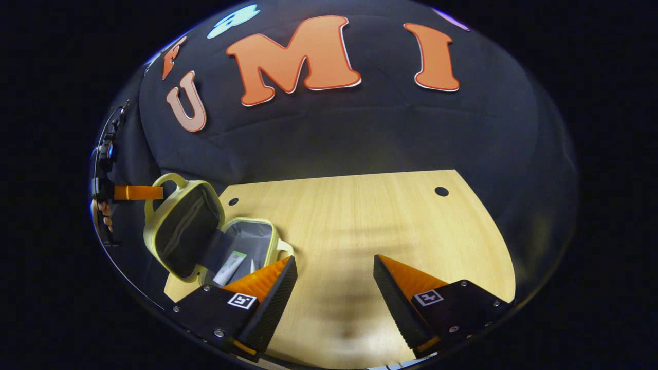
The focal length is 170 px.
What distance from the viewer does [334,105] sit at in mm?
431

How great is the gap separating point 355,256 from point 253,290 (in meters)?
0.345

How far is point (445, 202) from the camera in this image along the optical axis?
463 mm

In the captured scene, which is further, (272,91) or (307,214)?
(307,214)

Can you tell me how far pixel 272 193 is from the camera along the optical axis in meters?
0.657

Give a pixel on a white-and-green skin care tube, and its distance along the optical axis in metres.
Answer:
[230, 266], 0.349 metres

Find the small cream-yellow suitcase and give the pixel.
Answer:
(205,237)

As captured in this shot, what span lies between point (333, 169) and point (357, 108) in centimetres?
28.6

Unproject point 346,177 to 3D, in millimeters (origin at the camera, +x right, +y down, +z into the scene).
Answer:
(65, -56, 664)

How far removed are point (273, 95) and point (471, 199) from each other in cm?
77.4

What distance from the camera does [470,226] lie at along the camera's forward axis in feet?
1.193

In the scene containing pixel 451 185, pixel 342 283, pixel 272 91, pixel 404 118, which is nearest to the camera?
pixel 342 283

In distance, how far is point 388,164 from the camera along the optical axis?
23.42 inches

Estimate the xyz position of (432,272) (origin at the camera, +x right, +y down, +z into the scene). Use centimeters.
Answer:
(24.2, 22.4, 29.5)

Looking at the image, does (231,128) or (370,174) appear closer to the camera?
(231,128)

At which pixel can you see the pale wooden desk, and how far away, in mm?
(359, 220), 481 mm

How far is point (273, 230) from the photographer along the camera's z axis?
39.7 cm

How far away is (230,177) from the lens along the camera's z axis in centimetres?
70.6

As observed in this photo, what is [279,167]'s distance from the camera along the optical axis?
2.120 ft

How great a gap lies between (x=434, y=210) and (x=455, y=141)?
31.4 centimetres
